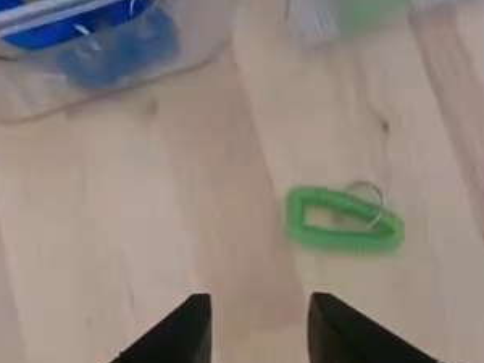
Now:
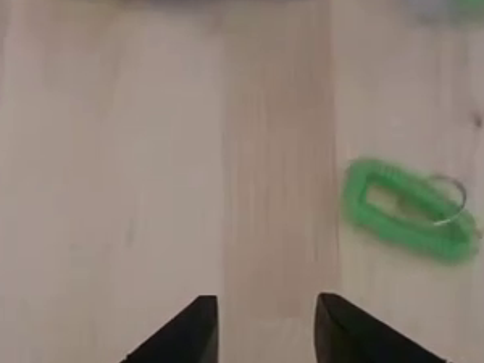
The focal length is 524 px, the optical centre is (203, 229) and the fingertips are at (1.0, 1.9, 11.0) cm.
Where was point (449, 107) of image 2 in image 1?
[357, 120]
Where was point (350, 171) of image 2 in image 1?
[289, 200]
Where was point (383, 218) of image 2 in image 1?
[323, 232]
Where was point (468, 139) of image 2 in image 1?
[380, 145]
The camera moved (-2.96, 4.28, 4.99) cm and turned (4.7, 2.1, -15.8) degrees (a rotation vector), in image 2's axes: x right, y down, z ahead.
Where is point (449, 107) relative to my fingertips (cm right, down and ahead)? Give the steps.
Match in image 1: (357, 120)
Lens distortion: small
Corrected for the turn = (357, 120) rotated by (-4.7, -2.1, 15.8) degrees = (353, 207)
Shift in y = 207 − 107 = 100 px
Pixels from centre = 207 − 229 = -22 px
Depth = (focal length × move down − pixels from centre × move ahead) ÷ shift = (524 × 4.28 − (-22) × 4.99) ÷ 100 = (2242.72 − (-109.78)) ÷ 100 = 2352.5 ÷ 100 = 23.5 cm
Right of the camera = (x − centre x) × depth ÷ focal length = (449 − 203) × 23.5 ÷ 524 = 11.0 cm
Down from the camera = (y − centre y) × depth ÷ focal length = (107 − 229) × 23.5 ÷ 524 = -5.5 cm
Offset = (right, down, depth) − fingertips = (11.0, -5.5, 23.5) − (1.0, 1.9, 11.0) = (10.0, -7.4, 12.5) cm
Between the fingers? no
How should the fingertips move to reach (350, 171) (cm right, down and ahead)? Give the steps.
Match in image 1: (289, 200)
Lens distortion: small
Corrected for the turn = (289, 200) rotated by (-4.7, -2.1, 15.8) degrees = (268, 264)
Shift in y = 264 − 171 = 93 px
Pixels from centre = 264 − 229 = 35 px
Depth = (focal length × move down − pixels from centre × move ahead) ÷ shift = (524 × 4.28 − 35 × 4.99) ÷ 93 = (2242.72 − 174.65) ÷ 93 = 2068.07 ÷ 93 = 22.2 cm
Right of the camera = (x − centre x) × depth ÷ focal length = (350 − 203) × 22.2 ÷ 524 = 6.2 cm
Down from the camera = (y − centre y) × depth ÷ focal length = (171 − 229) × 22.2 ÷ 524 = -2.5 cm
Offset = (right, down, depth) − fingertips = (6.2, -2.5, 22.2) − (1.0, 1.9, 11.0) = (5.2, -4.4, 11.2) cm
Between the fingers? no
